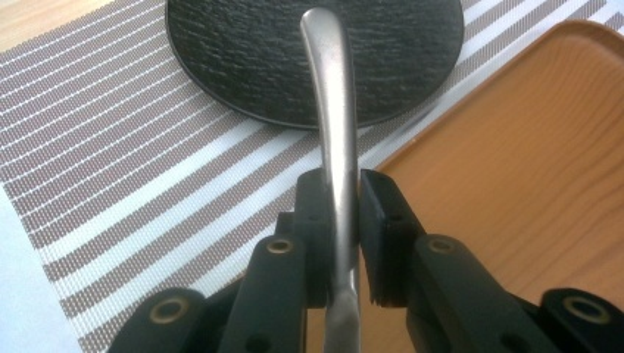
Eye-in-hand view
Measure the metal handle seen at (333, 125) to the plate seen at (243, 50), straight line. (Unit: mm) 154 millimeters.
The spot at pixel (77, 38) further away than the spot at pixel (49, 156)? Yes.
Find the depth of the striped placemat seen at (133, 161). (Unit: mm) 197 millimeters.
